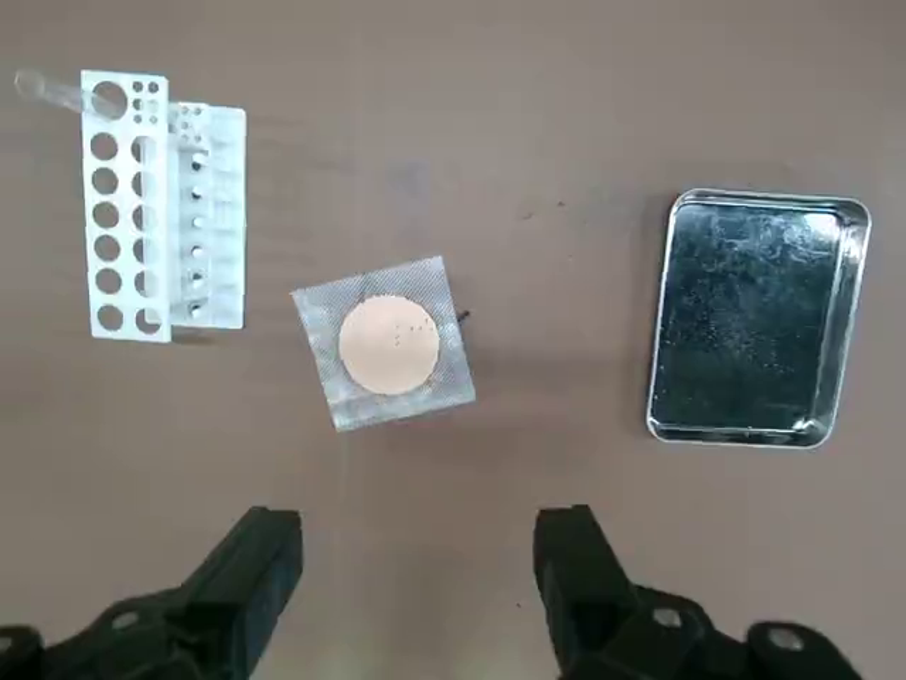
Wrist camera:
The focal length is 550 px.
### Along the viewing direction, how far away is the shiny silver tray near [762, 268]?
570 mm

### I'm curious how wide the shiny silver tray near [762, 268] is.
200 mm

